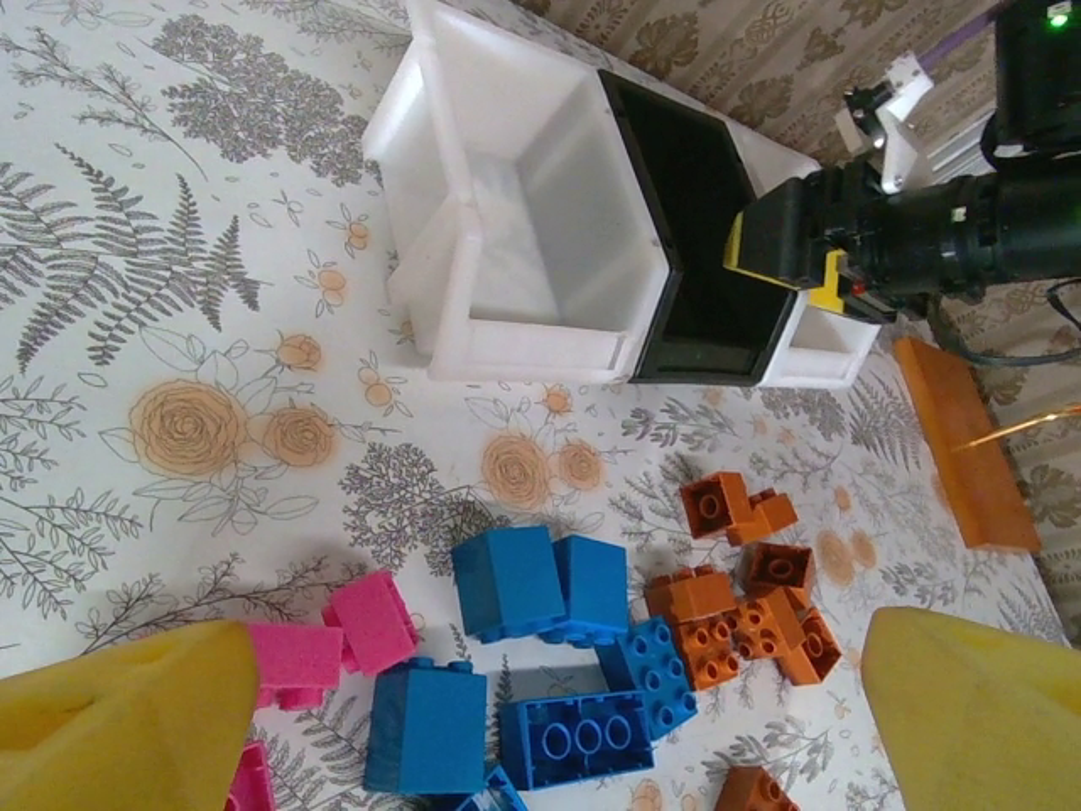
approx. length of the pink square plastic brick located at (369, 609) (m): 0.03
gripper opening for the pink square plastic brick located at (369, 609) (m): 0.02
